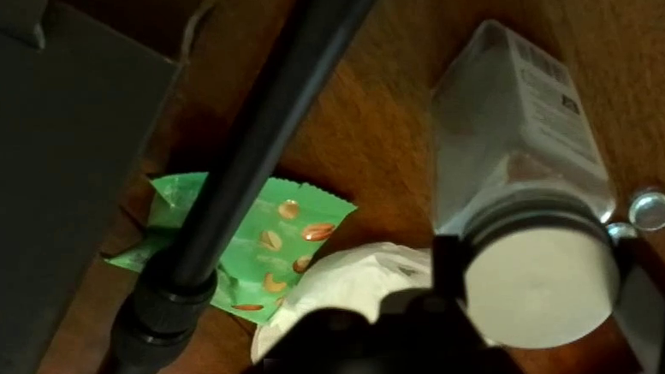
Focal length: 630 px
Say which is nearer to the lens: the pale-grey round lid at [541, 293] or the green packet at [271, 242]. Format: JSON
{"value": "pale-grey round lid"}
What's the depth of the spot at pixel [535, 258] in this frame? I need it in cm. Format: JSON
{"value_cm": 14.9}
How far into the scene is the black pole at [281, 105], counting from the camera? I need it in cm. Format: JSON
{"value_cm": 19.6}
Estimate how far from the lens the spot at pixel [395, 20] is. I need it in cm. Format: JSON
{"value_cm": 22.9}
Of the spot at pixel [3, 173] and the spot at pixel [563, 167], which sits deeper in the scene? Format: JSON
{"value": "spot at pixel [3, 173]"}
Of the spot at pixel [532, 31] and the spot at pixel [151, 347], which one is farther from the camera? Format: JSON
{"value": "spot at pixel [151, 347]"}
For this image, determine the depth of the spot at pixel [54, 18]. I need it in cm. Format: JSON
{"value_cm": 16.9}
